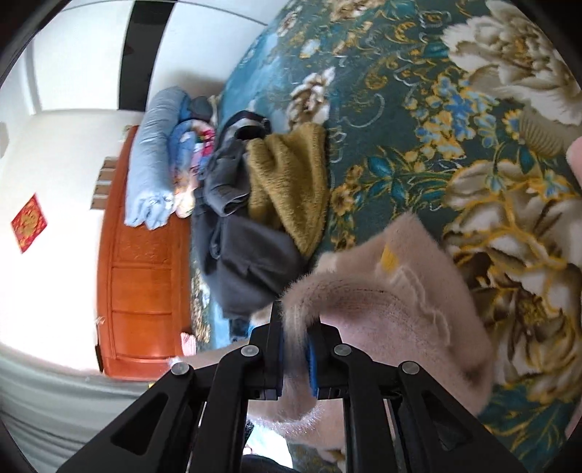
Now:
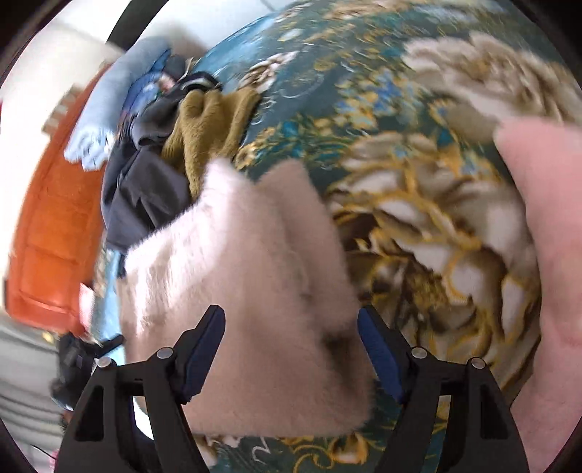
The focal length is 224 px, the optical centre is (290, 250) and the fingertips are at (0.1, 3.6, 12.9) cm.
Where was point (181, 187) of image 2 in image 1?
[286, 244]
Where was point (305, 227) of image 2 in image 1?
[439, 280]
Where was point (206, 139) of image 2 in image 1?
[295, 192]
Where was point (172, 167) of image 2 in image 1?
[267, 226]
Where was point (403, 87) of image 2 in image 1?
[470, 99]
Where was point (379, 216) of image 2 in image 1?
[491, 253]
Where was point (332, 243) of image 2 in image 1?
[462, 289]
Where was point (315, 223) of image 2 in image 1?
[446, 274]
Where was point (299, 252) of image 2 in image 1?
[441, 309]
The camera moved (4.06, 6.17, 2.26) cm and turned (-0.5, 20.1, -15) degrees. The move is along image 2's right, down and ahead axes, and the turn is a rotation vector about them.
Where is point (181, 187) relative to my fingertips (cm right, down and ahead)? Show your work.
Match in image 1: (286, 244)
Lens distortion: too large to triangulate
Depth by eye: about 27.0 cm
Right of the camera: about -14.7 cm
Down from the camera: about -8.5 cm
From the fingertips = (right, down, depth) - fingertips = (-14.7, -8.5, 27.0) - (0.1, 3.6, 12.9) = (-14.8, -12.1, 14.1) cm
Is that point where the fingertips would close? no
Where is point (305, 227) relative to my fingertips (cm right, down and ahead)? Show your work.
Match in image 1: (439, 280)
Lens distortion: too large to triangulate
Depth by eye: about 15.1 cm
Right of the camera = (x - centre x) * depth / focal length = (305 - 290) * 15.1 / 224 = 1.0 cm
Down from the camera = (y - centre y) * depth / focal length = (227 - 250) * 15.1 / 224 = -1.6 cm
From the fingertips = (right, down, depth) - fingertips = (1.0, -1.6, 15.1) - (0.1, 3.6, 12.9) = (0.9, -5.2, 2.2) cm
Is that point where the fingertips would close? no
